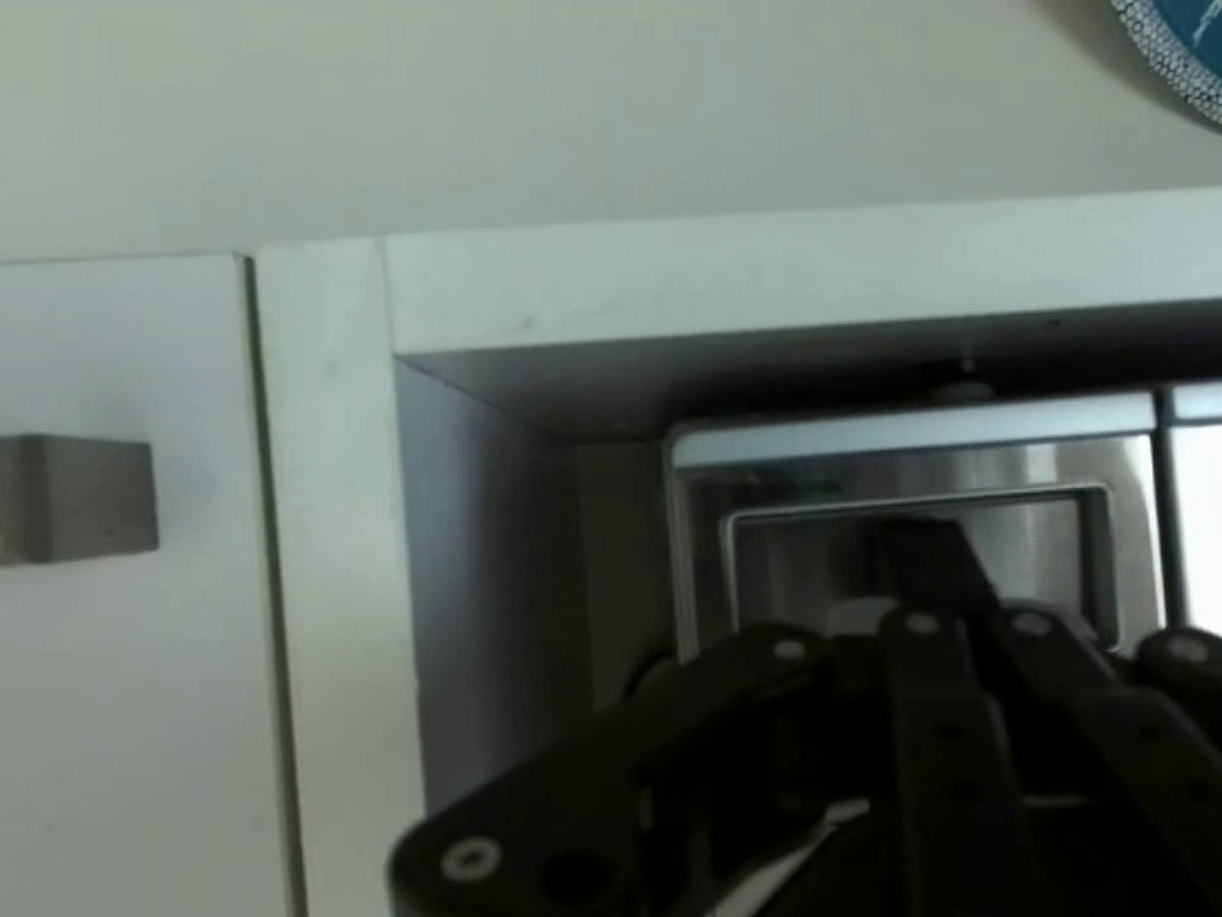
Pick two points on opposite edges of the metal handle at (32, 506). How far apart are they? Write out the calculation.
Actual size: about 1.6 cm
Endpoints: (27, 434), (36, 562)
Size in pixels = sqrt((36 - 27)^2 + (562 - 434)^2) = 128 px
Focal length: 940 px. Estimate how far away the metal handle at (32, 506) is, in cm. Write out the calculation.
Depth = focal length * actual size / size in pixels = 940 * 1.6 / 128 = 11.8 cm
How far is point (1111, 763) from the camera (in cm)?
9.3
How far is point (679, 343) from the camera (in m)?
0.16
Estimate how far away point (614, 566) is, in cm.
51.0
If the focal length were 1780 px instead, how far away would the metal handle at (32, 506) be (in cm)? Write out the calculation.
Depth = focal length * actual size / size in pixels = 1780 * 1.6 / 128 = 22.2 cm
